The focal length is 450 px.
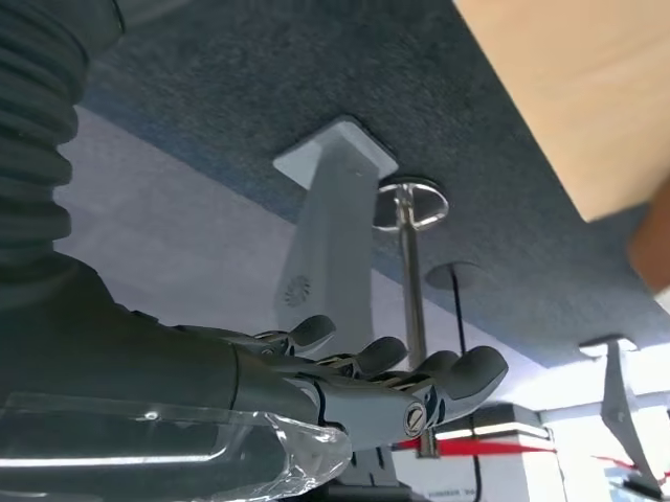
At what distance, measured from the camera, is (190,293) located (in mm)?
2456

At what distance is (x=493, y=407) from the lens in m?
4.752

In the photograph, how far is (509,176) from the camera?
1.589m

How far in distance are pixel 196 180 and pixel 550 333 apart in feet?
8.392

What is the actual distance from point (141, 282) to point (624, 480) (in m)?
3.128

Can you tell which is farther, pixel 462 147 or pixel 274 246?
pixel 274 246

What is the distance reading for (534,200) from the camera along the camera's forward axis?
171.0 centimetres

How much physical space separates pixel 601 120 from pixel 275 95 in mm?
1068

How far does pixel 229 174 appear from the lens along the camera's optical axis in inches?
64.04

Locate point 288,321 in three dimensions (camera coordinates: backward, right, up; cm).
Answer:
(-119.7, -11.9, -18.6)

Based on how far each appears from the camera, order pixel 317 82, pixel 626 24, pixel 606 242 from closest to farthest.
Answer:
pixel 626 24 → pixel 317 82 → pixel 606 242

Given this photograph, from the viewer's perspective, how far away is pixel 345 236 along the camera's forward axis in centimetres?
128.0

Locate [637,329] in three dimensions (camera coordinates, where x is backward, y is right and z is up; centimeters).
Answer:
(-296.7, 210.9, -55.2)

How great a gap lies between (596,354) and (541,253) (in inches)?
73.79

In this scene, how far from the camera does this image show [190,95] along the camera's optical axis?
52.11 inches

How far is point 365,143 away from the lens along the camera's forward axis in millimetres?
1425

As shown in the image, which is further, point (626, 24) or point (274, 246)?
point (274, 246)

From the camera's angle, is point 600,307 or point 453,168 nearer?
point 453,168

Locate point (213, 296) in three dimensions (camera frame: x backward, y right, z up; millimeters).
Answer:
(-2488, -652, -247)

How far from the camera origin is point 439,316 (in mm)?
2738

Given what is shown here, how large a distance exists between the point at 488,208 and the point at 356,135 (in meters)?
0.687

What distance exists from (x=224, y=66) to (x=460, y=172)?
841 mm

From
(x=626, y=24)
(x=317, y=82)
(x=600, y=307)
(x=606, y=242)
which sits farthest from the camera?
(x=600, y=307)
